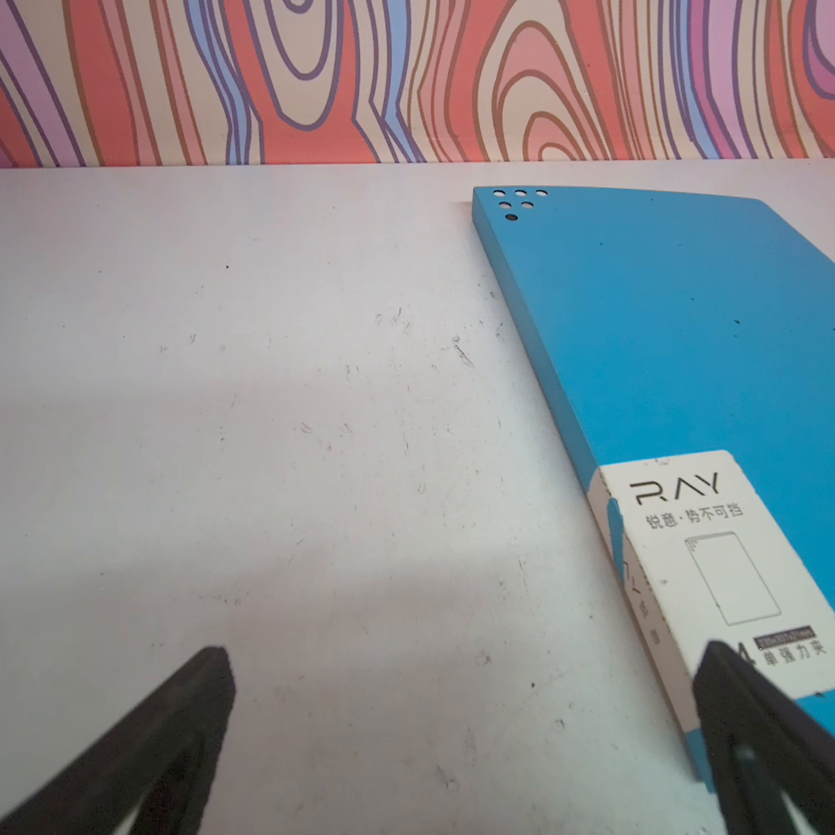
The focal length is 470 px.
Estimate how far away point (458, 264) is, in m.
0.294
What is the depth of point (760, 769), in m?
0.078
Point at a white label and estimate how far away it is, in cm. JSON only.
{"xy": [723, 575], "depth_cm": 15.5}
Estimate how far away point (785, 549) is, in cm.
16.5
